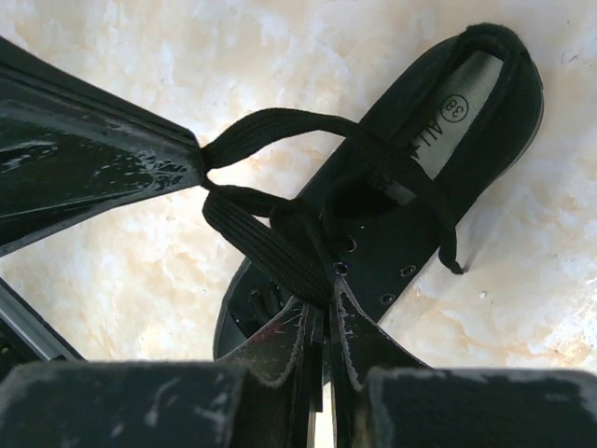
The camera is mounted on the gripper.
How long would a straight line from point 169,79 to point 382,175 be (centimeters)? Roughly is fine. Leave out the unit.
19

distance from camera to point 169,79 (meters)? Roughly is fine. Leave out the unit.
0.30

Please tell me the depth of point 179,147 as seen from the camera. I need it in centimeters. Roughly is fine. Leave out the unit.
12

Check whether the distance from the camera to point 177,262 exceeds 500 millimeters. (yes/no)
no

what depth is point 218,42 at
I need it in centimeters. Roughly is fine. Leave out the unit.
27

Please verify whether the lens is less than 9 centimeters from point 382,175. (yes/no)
no

